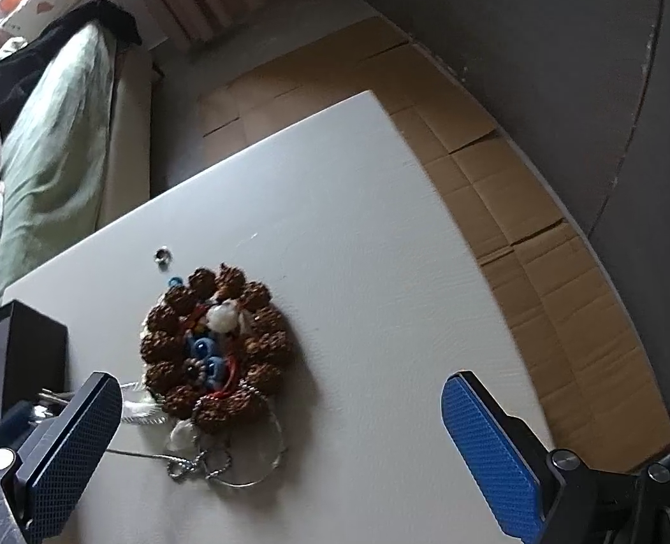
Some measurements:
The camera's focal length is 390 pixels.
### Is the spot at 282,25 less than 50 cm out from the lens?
Nope.

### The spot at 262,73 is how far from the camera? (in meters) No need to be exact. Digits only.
1.11

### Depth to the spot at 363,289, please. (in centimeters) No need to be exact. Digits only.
21

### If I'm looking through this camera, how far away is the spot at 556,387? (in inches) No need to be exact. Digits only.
21

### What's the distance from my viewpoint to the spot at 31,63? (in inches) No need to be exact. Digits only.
28

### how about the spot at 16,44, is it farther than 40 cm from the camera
Yep.

